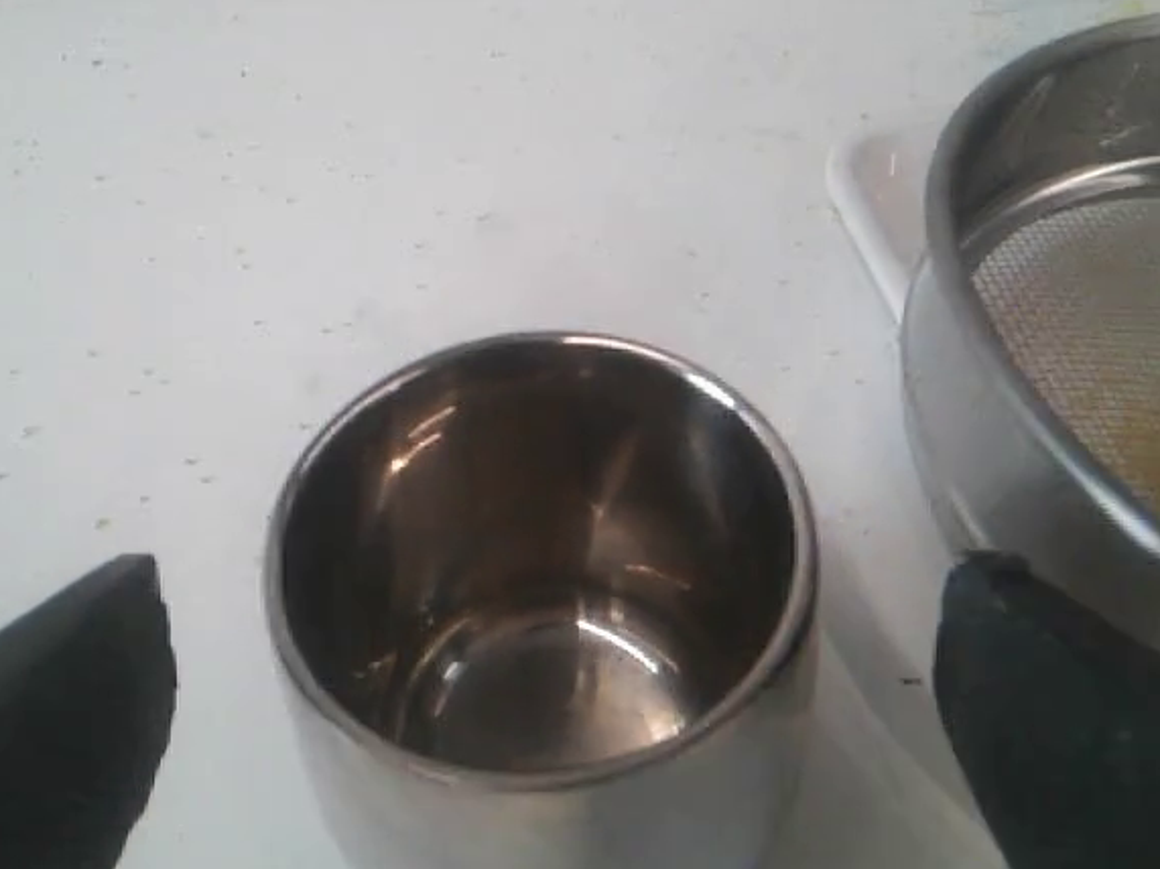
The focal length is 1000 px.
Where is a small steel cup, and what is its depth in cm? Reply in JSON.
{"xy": [468, 695], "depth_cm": 18.7}
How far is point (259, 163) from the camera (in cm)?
34.2
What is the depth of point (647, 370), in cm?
15.9
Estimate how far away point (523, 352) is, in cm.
15.9
